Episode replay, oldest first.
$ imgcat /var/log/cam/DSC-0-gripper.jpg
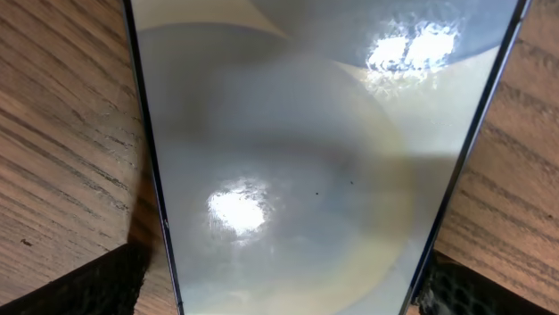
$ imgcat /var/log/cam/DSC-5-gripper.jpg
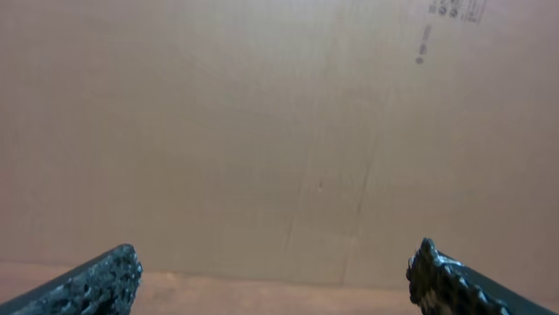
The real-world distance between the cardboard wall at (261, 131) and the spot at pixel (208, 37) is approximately 20.1 centimeters.
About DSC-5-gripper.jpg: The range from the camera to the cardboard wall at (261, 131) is 58.0 centimeters.
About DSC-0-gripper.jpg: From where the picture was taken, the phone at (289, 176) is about 7.4 centimeters away.
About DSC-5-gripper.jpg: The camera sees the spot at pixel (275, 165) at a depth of 59.8 centimeters.
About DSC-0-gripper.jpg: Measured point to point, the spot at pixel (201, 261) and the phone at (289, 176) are 4.1 centimeters apart.
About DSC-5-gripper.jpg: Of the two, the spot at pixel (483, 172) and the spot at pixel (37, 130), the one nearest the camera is the spot at pixel (37, 130).
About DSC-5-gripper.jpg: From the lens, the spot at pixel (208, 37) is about 53.3 centimeters away.
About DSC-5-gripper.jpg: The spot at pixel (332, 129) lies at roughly 59.9 centimeters from the camera.
